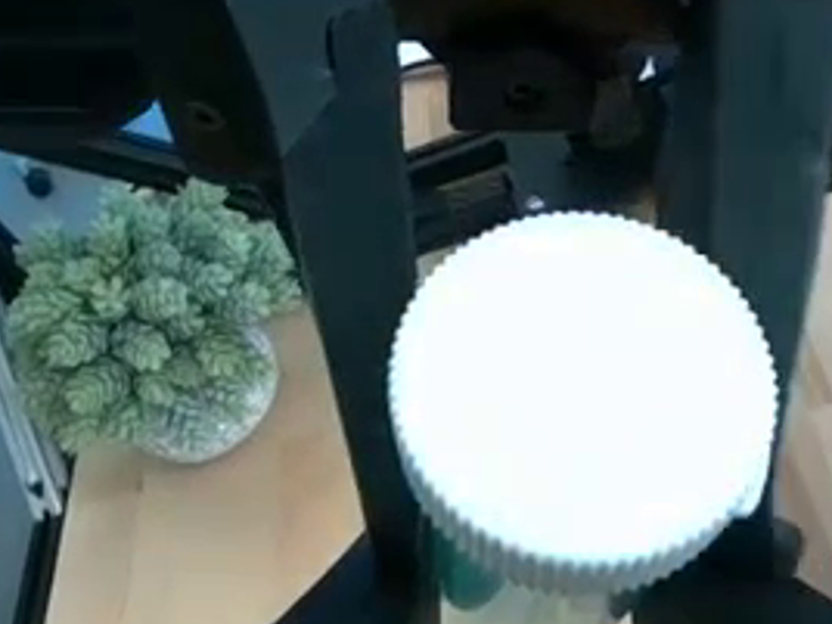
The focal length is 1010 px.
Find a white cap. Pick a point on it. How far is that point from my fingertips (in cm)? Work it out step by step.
Where the fingertips would meet: at (542, 539), depth: about 10.9 cm
White cap: at (582, 439), depth: about 6.8 cm
Forward = object depth - fingertip depth = 6.8 - 10.9 = -4.1 cm
Right of the fingertips: about -0.1 cm
Down from the fingertips: about -1.4 cm
Straight-line distance = sqrt(forward^2 + right^2 + down^2) = sqrt((-4.1)^2 + (-0.1)^2 + (-1.4)^2) = 4.3 cm
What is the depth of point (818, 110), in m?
0.09
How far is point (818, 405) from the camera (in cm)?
44.4
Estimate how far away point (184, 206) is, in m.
0.50
